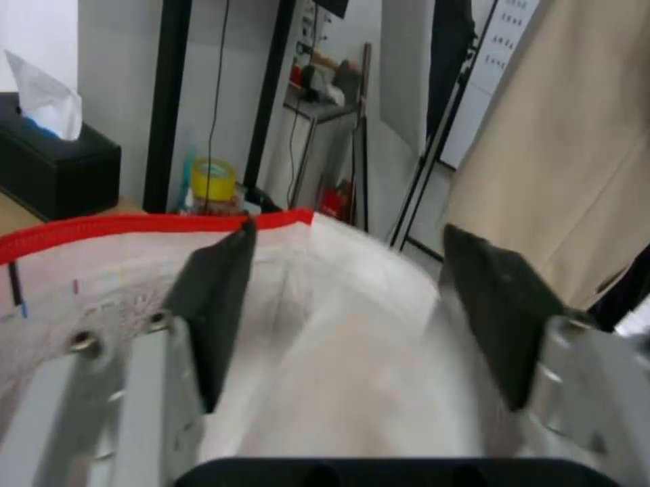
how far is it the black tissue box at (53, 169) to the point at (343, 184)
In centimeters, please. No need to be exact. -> 220
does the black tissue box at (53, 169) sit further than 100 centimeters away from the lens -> No.
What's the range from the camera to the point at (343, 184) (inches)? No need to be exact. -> 103
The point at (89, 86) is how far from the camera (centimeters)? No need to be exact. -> 67
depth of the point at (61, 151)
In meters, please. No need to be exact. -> 0.52
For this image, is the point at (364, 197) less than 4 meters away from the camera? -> Yes.
